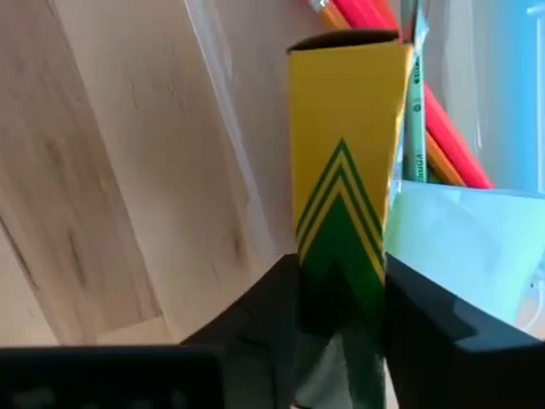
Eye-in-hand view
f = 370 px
> From the camera's point of view, is the yellow-green crayon box more than 0.032m away?
Yes
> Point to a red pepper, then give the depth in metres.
Not in the image
> Next, the distance between point (25, 86) and point (108, 90). Use metres. A rough figure will do. Digits only.
0.03
> From the camera, how far is point (345, 174) (metres)? A rough figure will do. Digits only.
0.08
